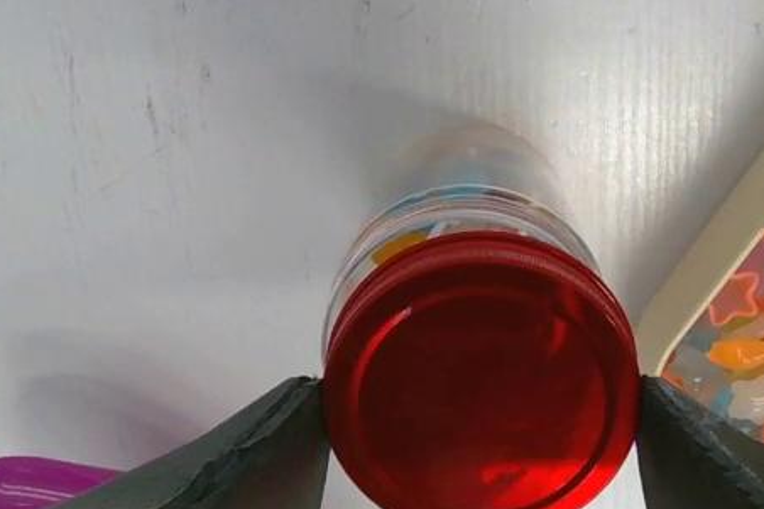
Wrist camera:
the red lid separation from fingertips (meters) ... 0.017
